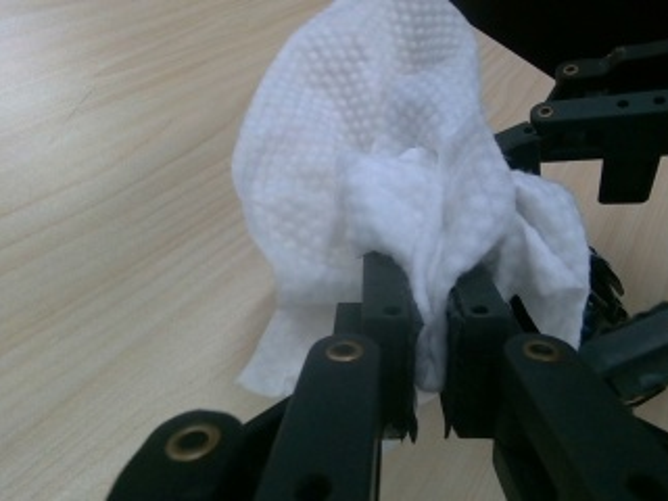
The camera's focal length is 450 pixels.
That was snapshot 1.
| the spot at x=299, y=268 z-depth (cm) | 12.2 |
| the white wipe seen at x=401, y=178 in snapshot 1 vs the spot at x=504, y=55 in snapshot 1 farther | spot at x=504, y=55 in snapshot 1 |
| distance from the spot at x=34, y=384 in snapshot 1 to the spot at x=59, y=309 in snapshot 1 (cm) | 2.8 |
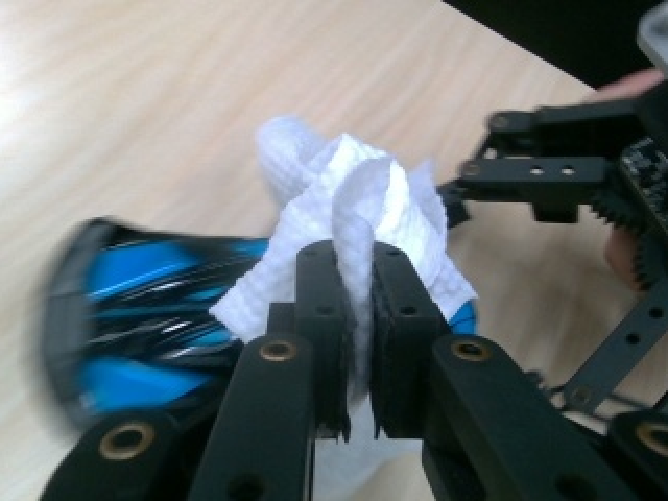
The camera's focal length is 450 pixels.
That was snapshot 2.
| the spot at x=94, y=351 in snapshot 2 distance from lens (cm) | 12.7 |
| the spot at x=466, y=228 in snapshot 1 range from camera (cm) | 8.9 |
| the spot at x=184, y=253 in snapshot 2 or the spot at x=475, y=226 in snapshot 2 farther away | spot at x=475, y=226 in snapshot 2 |
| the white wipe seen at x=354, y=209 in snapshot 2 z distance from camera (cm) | 9.5 |
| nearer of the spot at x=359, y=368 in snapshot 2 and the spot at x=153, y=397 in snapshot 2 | spot at x=359, y=368 in snapshot 2 |
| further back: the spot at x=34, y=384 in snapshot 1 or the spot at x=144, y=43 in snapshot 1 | spot at x=144, y=43 in snapshot 1 |
